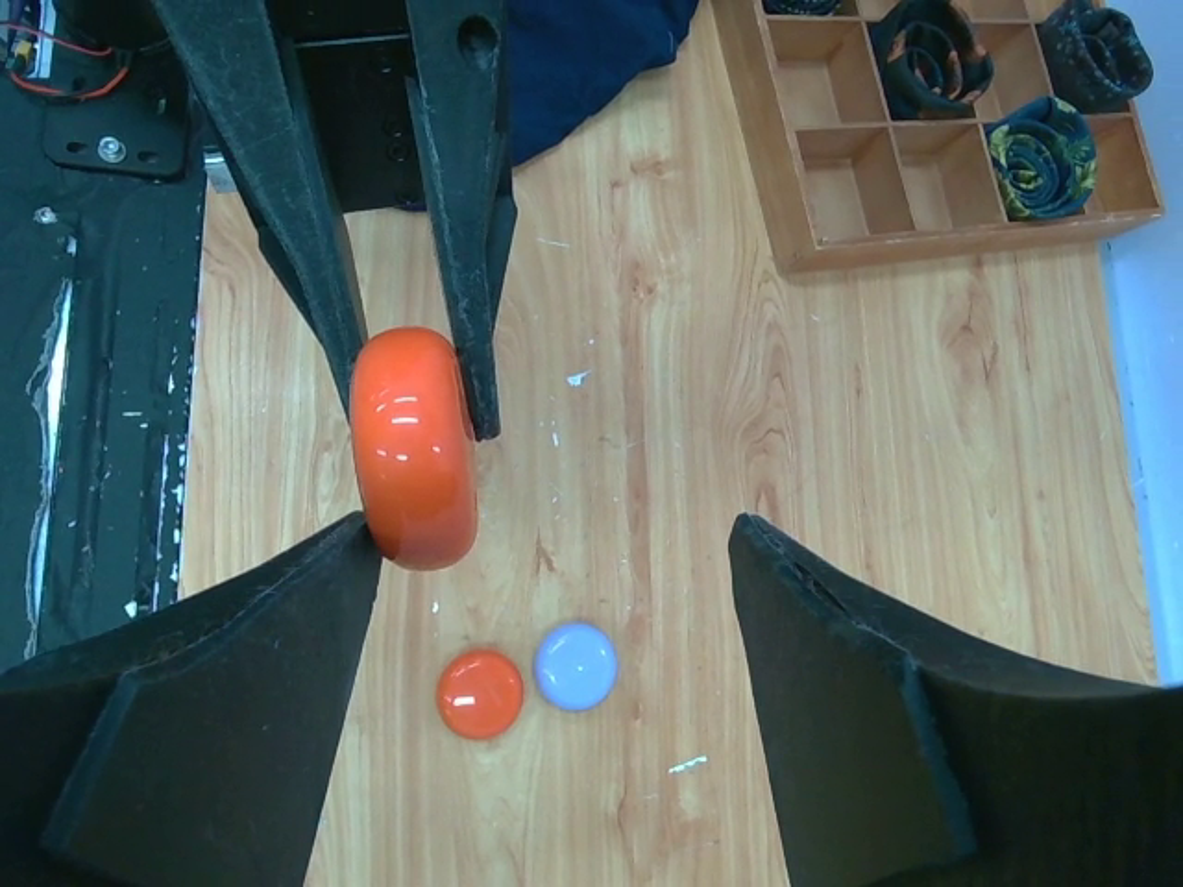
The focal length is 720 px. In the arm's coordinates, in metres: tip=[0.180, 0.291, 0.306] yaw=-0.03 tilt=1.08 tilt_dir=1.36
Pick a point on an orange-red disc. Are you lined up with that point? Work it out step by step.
Orange-red disc: pixel (483, 692)
Spot straight below the gripper: (419, 559)
Error right in the image ≈ 0.036 m
Error up in the image ≈ -0.074 m
Image right, in the arm's axes = (cos(yaw), sin(yaw)) = (cos(-0.03), sin(-0.03)) = (1.000, -0.030)
Image up, in the arm's axes = (-sin(yaw), cos(yaw)) = (0.030, 1.000)
Move = error right × image right + error up × image up = 0.036 × (1.000, -0.030) + (-0.074) × (0.030, 1.000) = (0.034, -0.075) m
New position = tip + move = (0.180, 0.291) + (0.034, -0.075) = (0.214, 0.216) m
Distance to move = √(0.034² + (-0.075)²) = 0.082 m
Lined up (within 0.02 m)? 0.082 ≥ 0.02, so no
